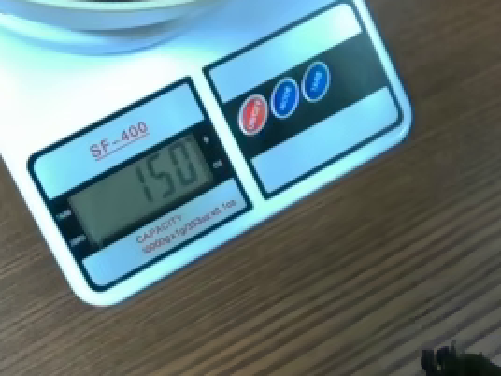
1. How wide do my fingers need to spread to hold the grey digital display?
Approx. 2 centimeters.
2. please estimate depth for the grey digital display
Approx. 22 centimeters.
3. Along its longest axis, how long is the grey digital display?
Approx. 5 centimeters.
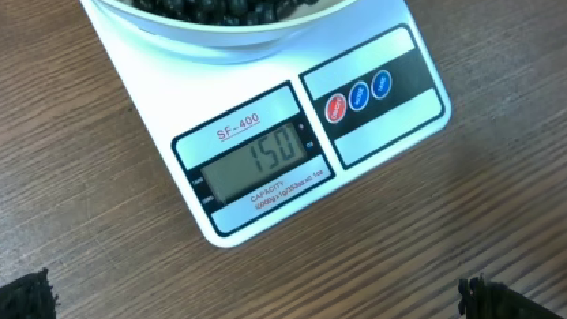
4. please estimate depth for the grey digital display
Approx. 23 centimeters.
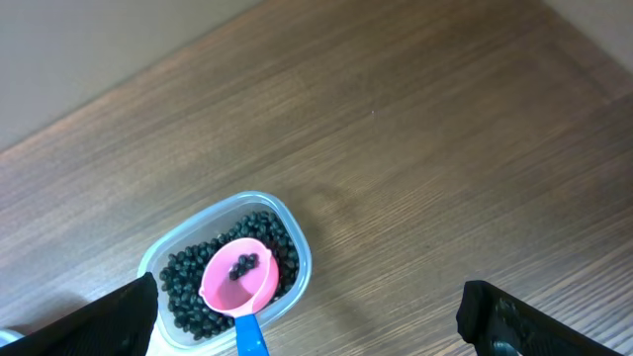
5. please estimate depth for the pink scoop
Approx. 32 centimeters.
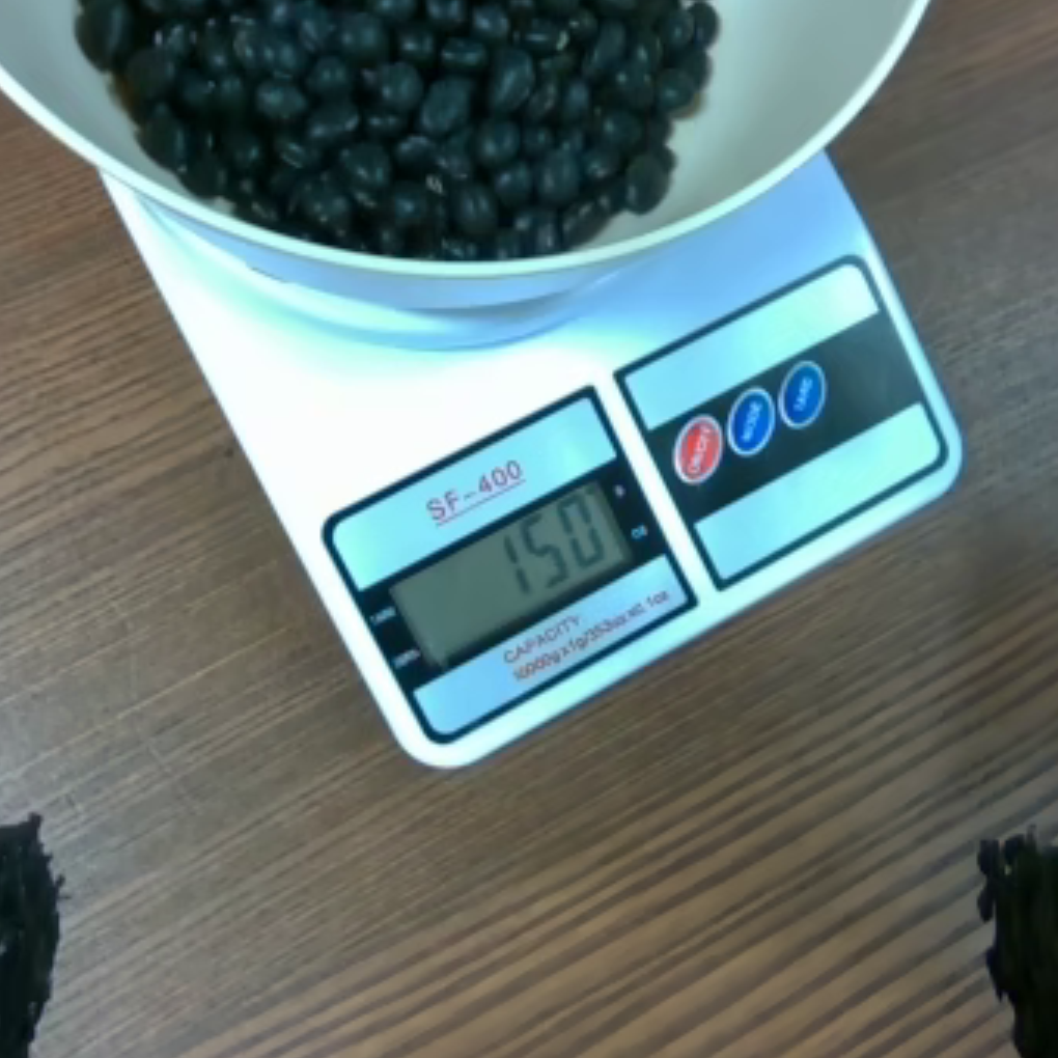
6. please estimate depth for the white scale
Approx. 23 centimeters.
